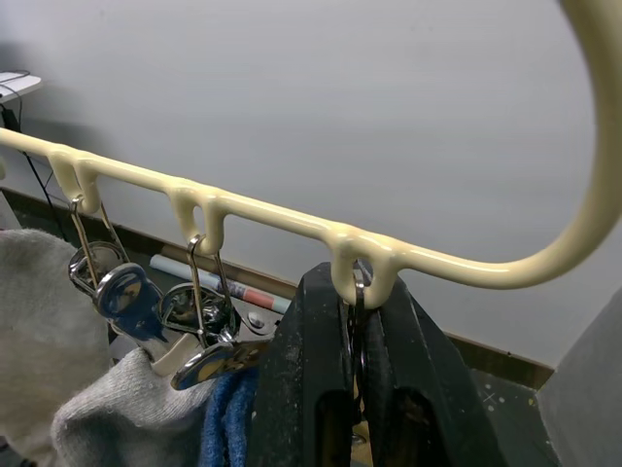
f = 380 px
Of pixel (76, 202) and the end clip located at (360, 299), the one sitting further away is pixel (76, 202).
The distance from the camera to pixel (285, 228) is 76 mm.
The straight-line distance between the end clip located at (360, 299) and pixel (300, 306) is 12 mm.
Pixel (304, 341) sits 67 mm from the camera.
